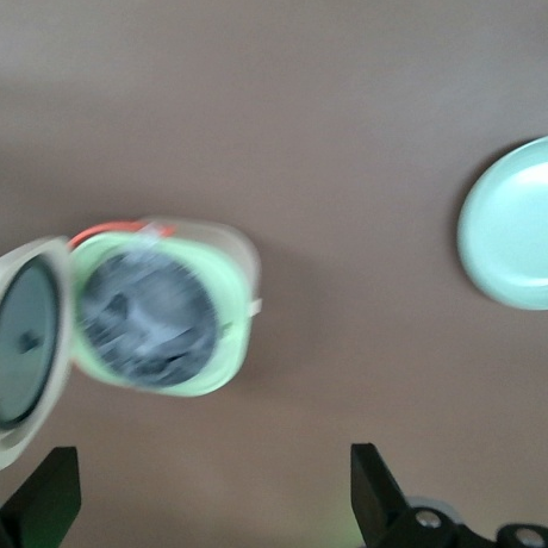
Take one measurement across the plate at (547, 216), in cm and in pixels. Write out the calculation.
Real size ≈ 19.9 cm
Edge pixels: (540, 138), (540, 309)
Size in the image = 309 - 138 = 171 px
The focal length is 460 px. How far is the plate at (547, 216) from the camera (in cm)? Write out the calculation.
Depth = focal length * real size / size in the image = 460 * 19.9 / 171 = 53.5 cm
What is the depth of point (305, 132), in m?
0.547
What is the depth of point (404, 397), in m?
0.624
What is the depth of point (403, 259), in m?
0.573
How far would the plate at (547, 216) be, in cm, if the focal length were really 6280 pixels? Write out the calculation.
Depth = focal length * real size / size in the image = 6280 * 19.9 / 171 = 730.8 cm
